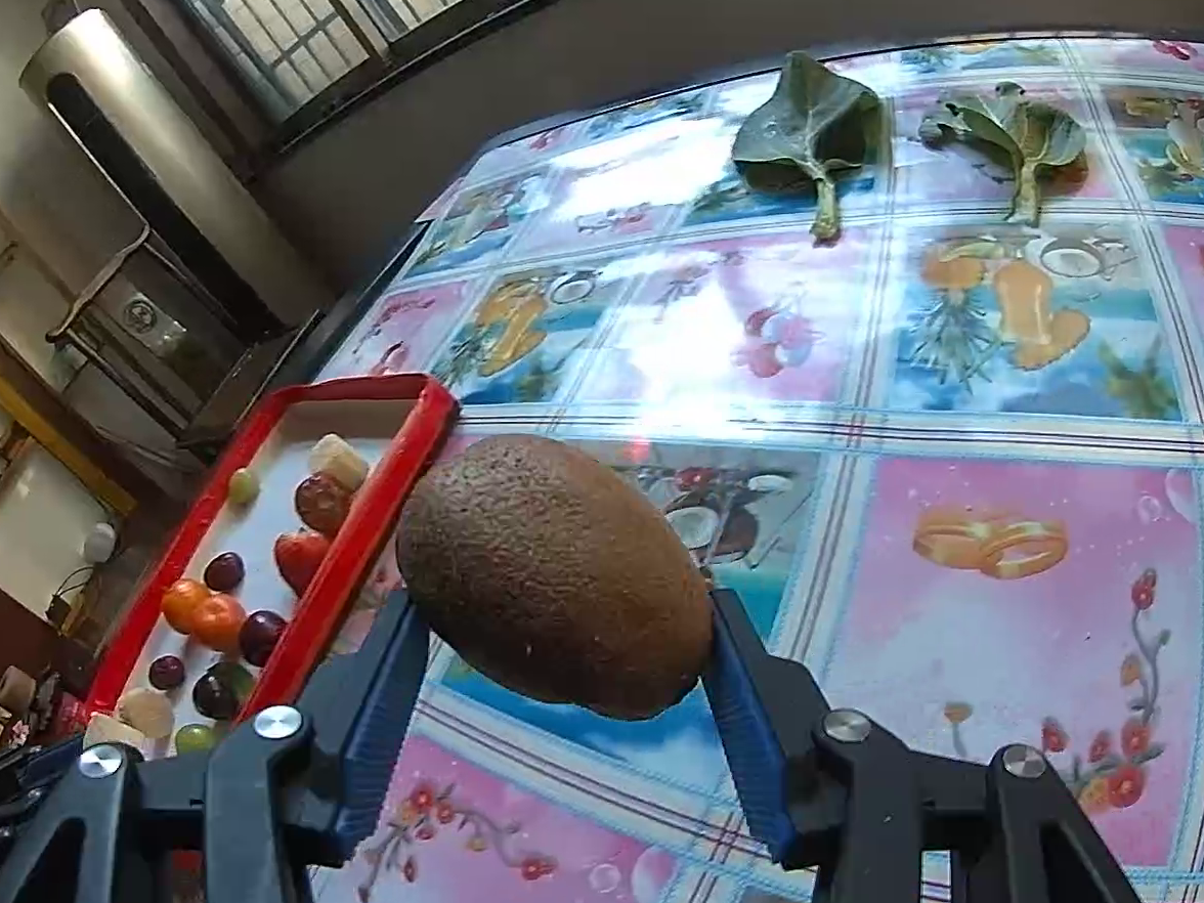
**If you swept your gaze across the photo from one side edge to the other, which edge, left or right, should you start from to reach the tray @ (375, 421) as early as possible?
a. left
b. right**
a

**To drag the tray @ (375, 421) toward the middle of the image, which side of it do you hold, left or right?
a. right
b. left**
a

